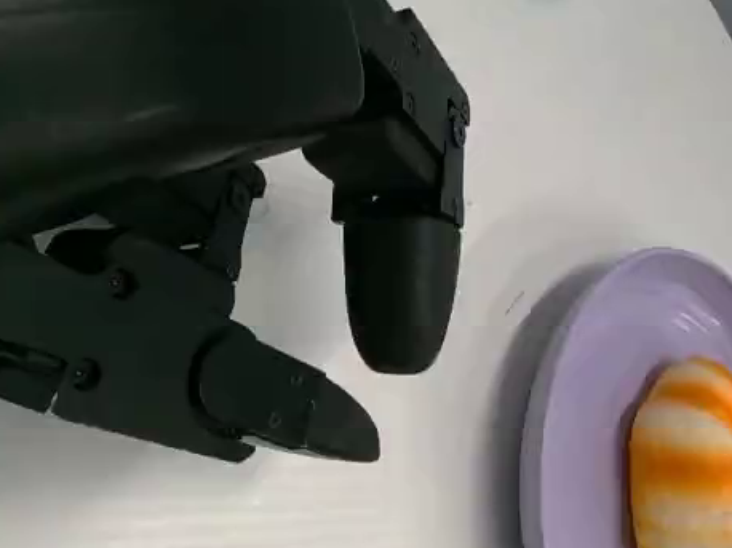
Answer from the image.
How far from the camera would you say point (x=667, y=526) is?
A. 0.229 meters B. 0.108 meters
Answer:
A
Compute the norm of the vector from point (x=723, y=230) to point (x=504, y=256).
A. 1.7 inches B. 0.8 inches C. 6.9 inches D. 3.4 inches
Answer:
C
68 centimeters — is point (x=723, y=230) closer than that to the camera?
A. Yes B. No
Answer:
A
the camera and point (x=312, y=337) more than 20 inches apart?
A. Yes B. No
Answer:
B
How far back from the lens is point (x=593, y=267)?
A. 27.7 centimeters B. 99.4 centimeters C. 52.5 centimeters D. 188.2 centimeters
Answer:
A
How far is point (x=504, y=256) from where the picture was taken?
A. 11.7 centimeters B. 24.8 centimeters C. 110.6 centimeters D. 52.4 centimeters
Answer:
B
